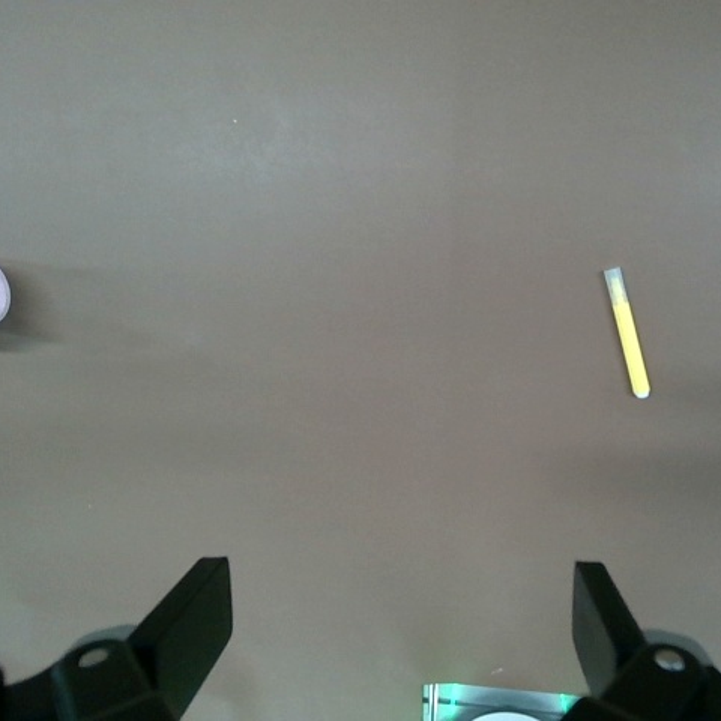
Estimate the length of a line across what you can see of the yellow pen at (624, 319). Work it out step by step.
Physical size ≈ 12.9 cm
Opposite edges: (612, 269), (643, 396)
Size in the image = √((643 - 612)² + (396 - 269)²) = 131 px
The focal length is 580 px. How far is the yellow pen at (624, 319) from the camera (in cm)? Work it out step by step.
Distance = focal length × physical size / size in the image = 580 × 12.9 / 131 = 57.1 cm
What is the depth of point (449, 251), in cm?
57.2
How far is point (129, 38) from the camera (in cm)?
55.7
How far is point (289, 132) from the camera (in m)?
0.562
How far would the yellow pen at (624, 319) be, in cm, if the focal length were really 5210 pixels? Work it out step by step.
Distance = focal length × physical size / size in the image = 5210 × 12.9 / 131 = 513.0 cm
